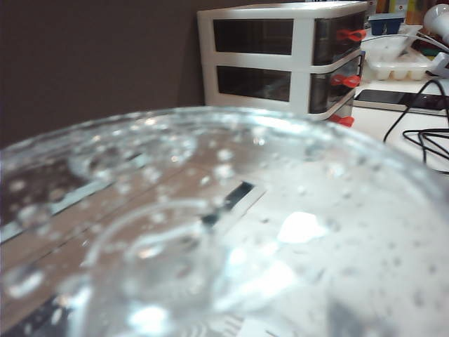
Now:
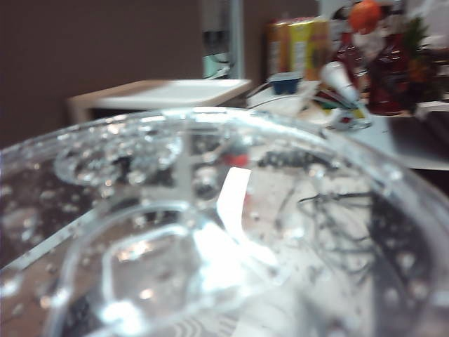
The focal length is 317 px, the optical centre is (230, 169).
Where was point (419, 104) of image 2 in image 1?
out of view
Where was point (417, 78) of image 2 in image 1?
out of view
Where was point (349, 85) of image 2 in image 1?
out of view
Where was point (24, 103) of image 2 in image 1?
[168, 8]
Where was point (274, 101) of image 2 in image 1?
[375, 39]
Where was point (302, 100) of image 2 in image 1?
[404, 41]
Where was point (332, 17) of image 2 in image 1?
out of view
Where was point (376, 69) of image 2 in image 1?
out of view
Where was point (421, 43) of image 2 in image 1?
out of view
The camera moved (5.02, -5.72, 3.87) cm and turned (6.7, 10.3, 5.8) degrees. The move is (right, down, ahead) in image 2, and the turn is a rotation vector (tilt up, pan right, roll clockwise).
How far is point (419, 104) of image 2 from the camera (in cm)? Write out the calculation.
Match in image 1: out of view, so can't triangulate
Depth by eye ~ 77.2 cm
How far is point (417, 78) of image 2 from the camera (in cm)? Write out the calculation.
Match in image 1: out of view, so can't triangulate
Depth by eye ~ 82.6 cm
